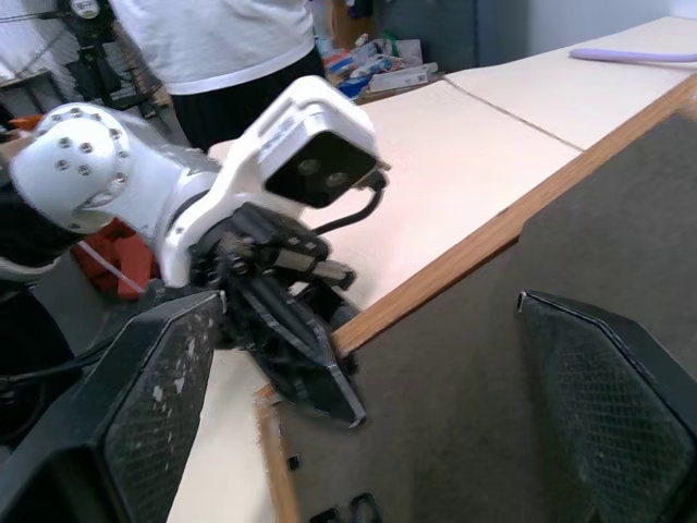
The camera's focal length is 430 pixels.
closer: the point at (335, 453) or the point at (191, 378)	The point at (191, 378).
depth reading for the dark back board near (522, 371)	10.9 centimetres.
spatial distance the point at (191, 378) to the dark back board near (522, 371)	8.0 centimetres.
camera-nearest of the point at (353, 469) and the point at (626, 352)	The point at (626, 352).
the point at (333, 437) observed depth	13.0 centimetres.
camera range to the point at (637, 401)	6.5 centimetres.
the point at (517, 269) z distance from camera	11.7 centimetres.
